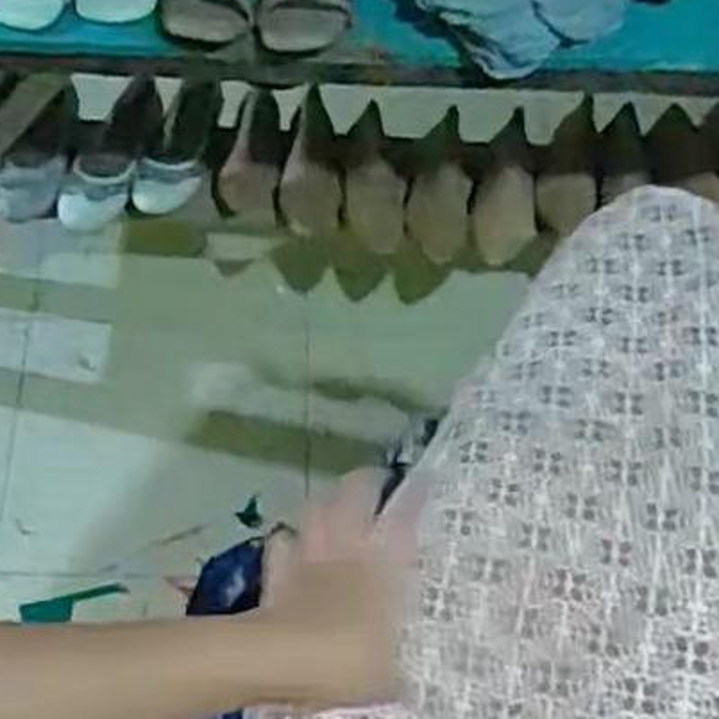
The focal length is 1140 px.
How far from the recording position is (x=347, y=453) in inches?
60.99

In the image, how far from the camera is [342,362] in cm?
163.9

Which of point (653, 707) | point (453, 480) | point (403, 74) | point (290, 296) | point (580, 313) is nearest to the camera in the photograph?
point (653, 707)

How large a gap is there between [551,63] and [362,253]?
2.163 feet

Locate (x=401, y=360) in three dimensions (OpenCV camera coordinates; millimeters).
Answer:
(57, 3, 1614)

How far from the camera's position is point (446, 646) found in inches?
24.33

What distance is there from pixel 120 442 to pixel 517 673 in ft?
3.359

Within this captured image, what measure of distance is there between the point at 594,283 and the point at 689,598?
252 millimetres

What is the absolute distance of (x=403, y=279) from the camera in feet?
5.609

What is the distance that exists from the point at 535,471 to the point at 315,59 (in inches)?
22.14

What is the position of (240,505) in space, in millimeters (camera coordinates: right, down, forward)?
(-159, 195, 1498)

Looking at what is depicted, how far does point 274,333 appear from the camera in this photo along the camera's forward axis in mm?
1674

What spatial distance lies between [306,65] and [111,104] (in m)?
0.427

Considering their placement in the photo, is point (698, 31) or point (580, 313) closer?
point (580, 313)

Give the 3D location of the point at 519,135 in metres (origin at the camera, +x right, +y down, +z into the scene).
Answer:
(0.219, -0.311, 1.633)

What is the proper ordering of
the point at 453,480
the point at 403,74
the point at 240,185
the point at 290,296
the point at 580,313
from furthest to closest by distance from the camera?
the point at 290,296 > the point at 240,185 > the point at 403,74 > the point at 580,313 > the point at 453,480

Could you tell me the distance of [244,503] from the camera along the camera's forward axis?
149.8 cm

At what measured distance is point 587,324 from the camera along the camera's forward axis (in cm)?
76.3

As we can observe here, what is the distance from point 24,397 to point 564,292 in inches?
39.90

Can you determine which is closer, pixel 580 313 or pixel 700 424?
pixel 700 424

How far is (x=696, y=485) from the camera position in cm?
65.6

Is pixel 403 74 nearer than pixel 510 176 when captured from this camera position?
Yes

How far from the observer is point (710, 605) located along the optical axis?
2.017ft
